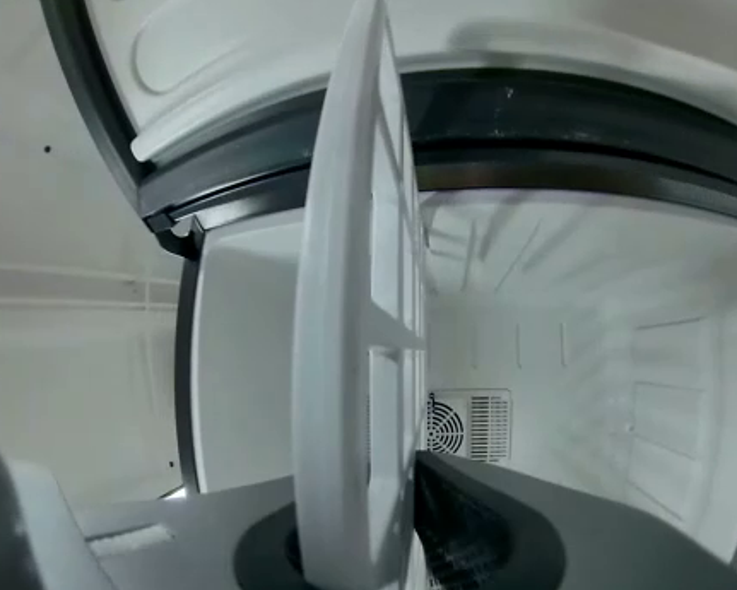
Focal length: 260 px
Pixel (464, 158) sits 111mm from the camera.
The distance from pixel (206, 341) to pixel (503, 382) is 311mm.
From the lens, pixel (243, 334) is about 207mm away.
